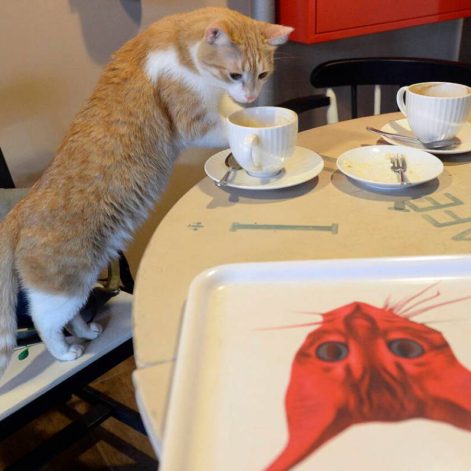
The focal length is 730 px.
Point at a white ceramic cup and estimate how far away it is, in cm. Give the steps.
Location: (435, 108)
Endpoints: (399, 108), (470, 108)
Size in pixels = 470 - 399 = 71 px
Physical size ≈ 9.8 cm
Depth = focal length * physical size / size in pixels = 730 * 9.8 / 71 = 100.8 cm
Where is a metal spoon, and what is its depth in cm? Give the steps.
Location: (414, 140)
Endpoints: (366, 129), (457, 143)
Size in pixels = sqrt((457 - 366)^2 + (143 - 129)^2) = 92 px
Physical size ≈ 13.1 cm
Depth = focal length * physical size / size in pixels = 730 * 13.1 / 92 = 103.9 cm
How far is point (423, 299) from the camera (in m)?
0.749
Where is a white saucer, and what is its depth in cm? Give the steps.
Location: (283, 180)
Endpoints: (207, 174), (323, 167)
Size in pixels = sqrt((323 - 207)^2 + (174 - 167)^2) = 116 px
Physical size ≈ 15.6 cm
Depth = focal length * physical size / size in pixels = 730 * 15.6 / 116 = 98.2 cm
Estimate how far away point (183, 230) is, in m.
0.880
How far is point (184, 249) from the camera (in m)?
0.844
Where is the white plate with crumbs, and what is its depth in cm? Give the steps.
Location: (381, 168)
Endpoints: (336, 163), (442, 168)
Size in pixels = sqrt((442 - 336)^2 + (168 - 163)^2) = 106 px
Physical size ≈ 14.4 cm
Depth = focal length * physical size / size in pixels = 730 * 14.4 / 106 = 99.2 cm
